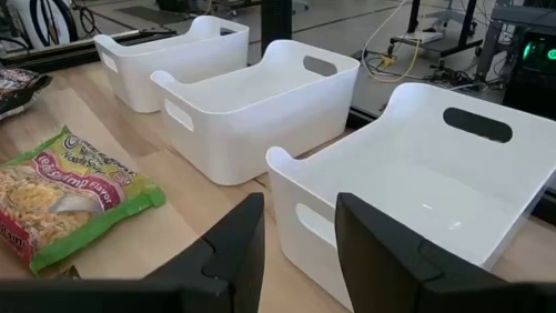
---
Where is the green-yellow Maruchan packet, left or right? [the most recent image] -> left
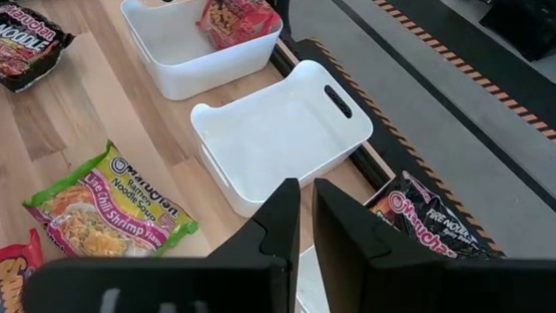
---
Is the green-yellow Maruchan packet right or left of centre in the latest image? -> left
